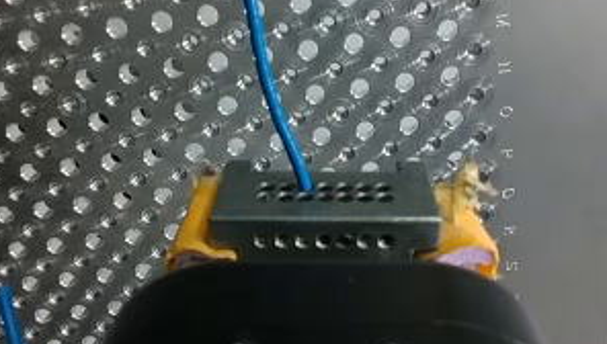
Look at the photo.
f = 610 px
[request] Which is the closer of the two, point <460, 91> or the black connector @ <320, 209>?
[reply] black connector @ <320, 209>
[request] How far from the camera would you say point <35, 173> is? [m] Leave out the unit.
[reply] 0.303
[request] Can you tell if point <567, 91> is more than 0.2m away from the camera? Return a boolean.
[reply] true
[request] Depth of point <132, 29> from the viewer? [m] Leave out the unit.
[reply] 0.268
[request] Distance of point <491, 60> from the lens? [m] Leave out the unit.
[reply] 0.262
